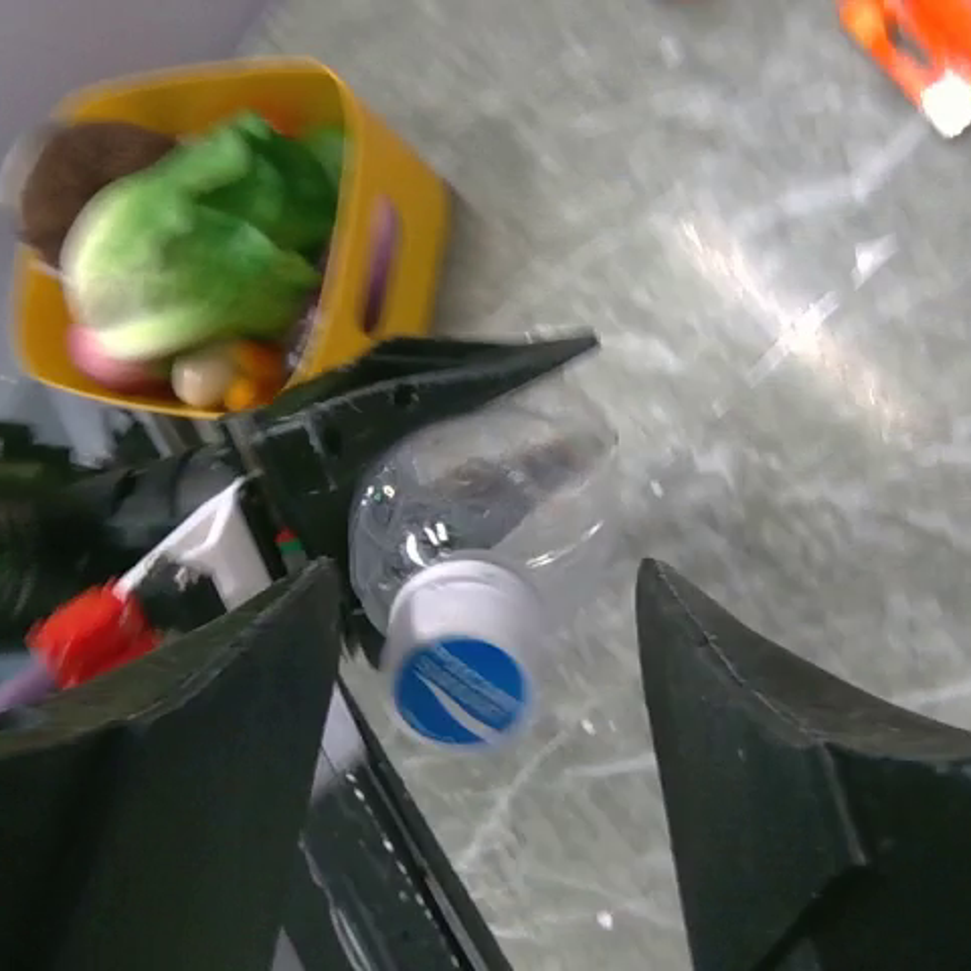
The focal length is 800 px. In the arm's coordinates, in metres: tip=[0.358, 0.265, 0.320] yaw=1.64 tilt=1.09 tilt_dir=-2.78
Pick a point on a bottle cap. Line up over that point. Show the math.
Bottle cap: at (470, 626)
Where the gripper would land: (505, 579)
Offset right in the picture: about -0.003 m
Offset up in the picture: about -0.009 m
Picture right, in the arm's axes = (cos(yaw), sin(yaw)) = (cos(1.64), sin(1.64)) = (-0.069, 0.998)
Picture up, in the arm's axes = (-sin(yaw), cos(yaw)) = (-0.998, -0.069)
Move = offset right * picture right + offset up * picture up = -0.003 * (-0.069, 0.998) + (-0.009) * (-0.998, -0.069) = (0.009, -0.002) m
Goal = tip + move = (0.358, 0.265) + (0.009, -0.002) = (0.367, 0.263) m
Length of the move = sqrt(0.009^2 + (-0.002)^2) = 0.009 m
Lined up already (within 0.02 m)? 0.009 < 0.02, so yes
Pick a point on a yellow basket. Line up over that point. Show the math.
Yellow basket: at (300, 96)
Where the gripper would land: (505, 579)
Offset right in the picture: about -0.252 m
Offset up in the picture: about 0.292 m
Picture right, in the arm's axes = (cos(yaw), sin(yaw)) = (cos(1.64), sin(1.64)) = (-0.069, 0.998)
Picture up, in the arm's axes = (-sin(yaw), cos(yaw)) = (-0.998, -0.069)
Move = offset right * picture right + offset up * picture up = -0.252 * (-0.069, 0.998) + 0.292 * (-0.998, -0.069) = (-0.274, -0.272) m
Goal = tip + move = (0.358, 0.265) + (-0.274, -0.272) = (0.084, -0.007) m
Length of the move = sqrt((-0.274)^2 + (-0.272)^2) = 0.386 m
Lined up already (within 0.02 m)? 0.386 >= 0.02, so no
